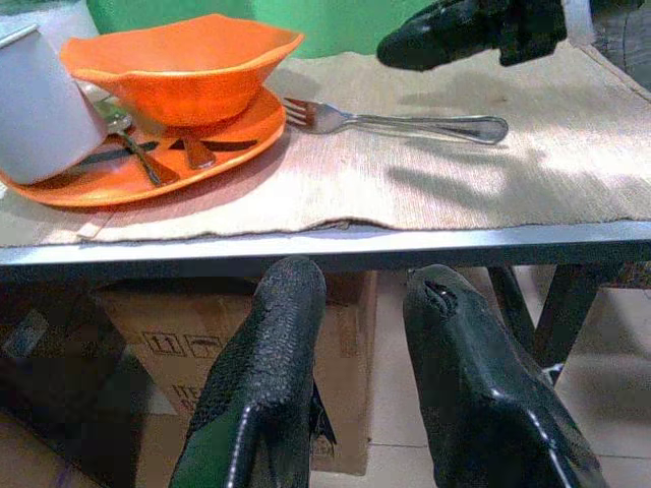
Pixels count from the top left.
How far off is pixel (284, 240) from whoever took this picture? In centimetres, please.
roughly 24.8 cm
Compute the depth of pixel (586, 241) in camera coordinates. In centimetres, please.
roughly 22.2 cm
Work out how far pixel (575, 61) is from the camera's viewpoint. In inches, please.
roughly 15.9 in
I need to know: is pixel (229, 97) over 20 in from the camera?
nope
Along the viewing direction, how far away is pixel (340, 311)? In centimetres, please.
roughly 45.6 cm
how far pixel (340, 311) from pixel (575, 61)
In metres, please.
roughly 0.348 m
